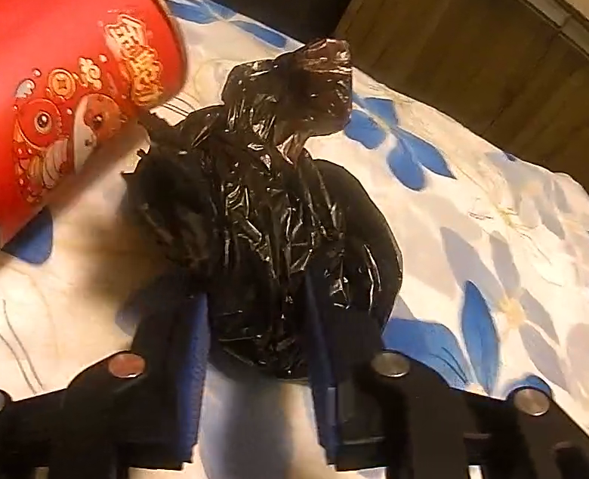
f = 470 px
Q1. Distance of the flowered tablecloth at 523,244 from the lens?
(A) 10.9 inches
(B) 7.2 inches
A1. (A) 10.9 inches

Q2. Distance of the knotted black trash bag at 267,215 from the lens?
(A) 1.0 inches
(B) 4.5 inches
(C) 2.1 inches
(D) 0.5 inches
A2. (B) 4.5 inches

Q3. Distance of the red cup at 32,93 from the lens?
(A) 5.7 inches
(B) 3.6 inches
(C) 9.0 inches
A3. (B) 3.6 inches

Q4. Distance of the surface at 109,412 from the lens?
(A) 0.6 inches
(B) 0.3 inches
(C) 1.3 inches
(D) 2.7 inches
A4. (D) 2.7 inches

Q5. Distance of the surface at 260,261 from the lens?
(A) 4.2 inches
(B) 6.2 inches
A5. (A) 4.2 inches

Q6. Distance of the surface at 507,16 from the lens?
(A) 11.3 inches
(B) 23.6 inches
(C) 2.6 inches
(D) 5.4 inches
A6. (B) 23.6 inches

Q7. How far apart, point to point, are the red cup at 32,93 and the knotted black trash bag at 267,215?
(A) 2.5 inches
(B) 0.7 inches
(C) 1.7 inches
(D) 1.1 inches
A7. (A) 2.5 inches

